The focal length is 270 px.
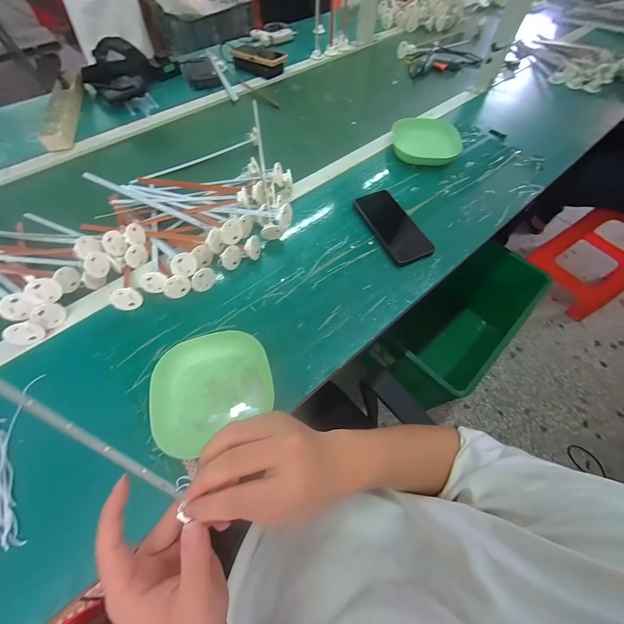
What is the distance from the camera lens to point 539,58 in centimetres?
86.5

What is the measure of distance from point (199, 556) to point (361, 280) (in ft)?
1.220

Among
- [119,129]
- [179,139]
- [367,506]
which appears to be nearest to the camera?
[367,506]

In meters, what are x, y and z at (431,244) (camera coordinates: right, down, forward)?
(0.206, -0.116, 0.464)

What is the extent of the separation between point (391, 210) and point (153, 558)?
0.559 metres

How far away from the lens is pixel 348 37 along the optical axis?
962mm

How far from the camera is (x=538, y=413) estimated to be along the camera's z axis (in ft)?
3.572

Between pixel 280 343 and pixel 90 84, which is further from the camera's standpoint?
pixel 90 84

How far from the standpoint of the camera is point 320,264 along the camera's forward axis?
456 millimetres

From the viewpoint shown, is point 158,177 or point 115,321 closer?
point 115,321

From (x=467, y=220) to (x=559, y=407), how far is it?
108.1 centimetres

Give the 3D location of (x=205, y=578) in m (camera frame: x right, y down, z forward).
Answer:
(-0.075, 0.188, 0.190)

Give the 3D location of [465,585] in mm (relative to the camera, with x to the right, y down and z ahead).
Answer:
(114, 205, 201)

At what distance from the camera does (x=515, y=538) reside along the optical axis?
201mm

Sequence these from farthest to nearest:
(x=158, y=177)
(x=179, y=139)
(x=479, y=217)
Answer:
(x=179, y=139) > (x=158, y=177) > (x=479, y=217)

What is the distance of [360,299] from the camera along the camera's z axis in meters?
0.423

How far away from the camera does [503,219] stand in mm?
508

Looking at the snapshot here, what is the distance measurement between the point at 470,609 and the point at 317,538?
0.674ft

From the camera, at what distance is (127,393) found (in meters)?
0.348

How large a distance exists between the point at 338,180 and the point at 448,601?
2.009 feet

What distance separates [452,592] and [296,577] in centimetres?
22.0

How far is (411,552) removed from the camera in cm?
27.0

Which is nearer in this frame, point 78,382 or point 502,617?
point 502,617
